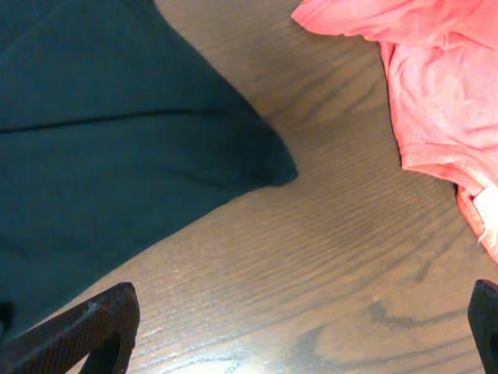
1. Suppose someone pokes the cloth at pixel (489, 69) so it slides left in the picture; does it go toward the centre or away from the centre of the frame? Return JSON.
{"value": "toward the centre"}
2. If something struck the cloth at pixel (489, 69) on its right as seen in the photo, would the cloth at pixel (489, 69) move toward the edge or the middle of the frame? Return JSON.
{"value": "the middle"}
